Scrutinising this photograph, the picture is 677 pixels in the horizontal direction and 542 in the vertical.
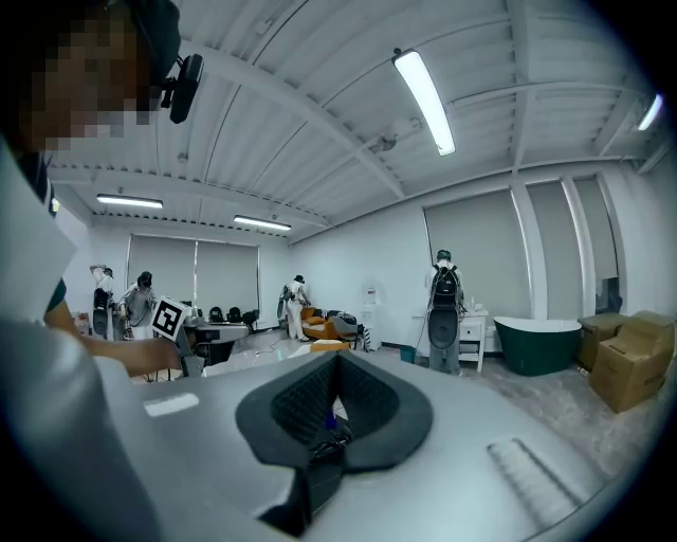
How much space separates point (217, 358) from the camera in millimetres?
269

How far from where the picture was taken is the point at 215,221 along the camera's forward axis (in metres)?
3.325

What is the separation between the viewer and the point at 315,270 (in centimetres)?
437.6

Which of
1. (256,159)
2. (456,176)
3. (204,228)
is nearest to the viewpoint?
(256,159)

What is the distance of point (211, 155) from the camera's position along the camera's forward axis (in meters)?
1.454

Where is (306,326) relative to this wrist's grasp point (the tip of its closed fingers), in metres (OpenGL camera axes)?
(-0.744, -1.320, -3.517)

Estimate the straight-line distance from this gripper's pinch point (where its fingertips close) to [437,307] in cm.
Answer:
185.5

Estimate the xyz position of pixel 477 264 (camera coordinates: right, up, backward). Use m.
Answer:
(2.288, 0.076, -2.124)

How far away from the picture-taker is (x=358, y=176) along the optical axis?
7.672 ft

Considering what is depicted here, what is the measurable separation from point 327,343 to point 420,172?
10.001 ft

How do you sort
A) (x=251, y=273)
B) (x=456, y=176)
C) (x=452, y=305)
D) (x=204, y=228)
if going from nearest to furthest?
(x=452, y=305) → (x=456, y=176) → (x=204, y=228) → (x=251, y=273)

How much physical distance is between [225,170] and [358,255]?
114.92 inches

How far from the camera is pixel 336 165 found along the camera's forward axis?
202.5 centimetres

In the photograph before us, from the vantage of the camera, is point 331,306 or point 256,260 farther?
point 256,260

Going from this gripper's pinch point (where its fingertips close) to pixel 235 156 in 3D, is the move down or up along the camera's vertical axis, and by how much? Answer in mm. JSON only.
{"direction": "up", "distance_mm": 1509}

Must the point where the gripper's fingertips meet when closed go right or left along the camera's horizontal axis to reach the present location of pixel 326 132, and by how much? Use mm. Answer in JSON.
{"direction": "left", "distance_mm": 107}

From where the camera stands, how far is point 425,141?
5.129ft

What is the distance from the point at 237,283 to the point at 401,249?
14.109ft

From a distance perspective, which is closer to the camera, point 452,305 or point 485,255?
point 452,305

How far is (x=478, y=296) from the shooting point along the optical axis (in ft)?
6.844

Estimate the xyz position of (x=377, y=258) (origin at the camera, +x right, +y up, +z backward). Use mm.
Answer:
(813, 207, -3247)

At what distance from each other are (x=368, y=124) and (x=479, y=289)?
2842mm

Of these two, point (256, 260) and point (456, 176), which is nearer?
point (456, 176)

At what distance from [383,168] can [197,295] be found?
16.133 feet

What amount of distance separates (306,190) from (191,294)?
376.9 centimetres

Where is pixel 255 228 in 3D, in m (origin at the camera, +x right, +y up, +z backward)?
(-2.274, 1.123, -4.052)

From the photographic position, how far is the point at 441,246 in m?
2.529
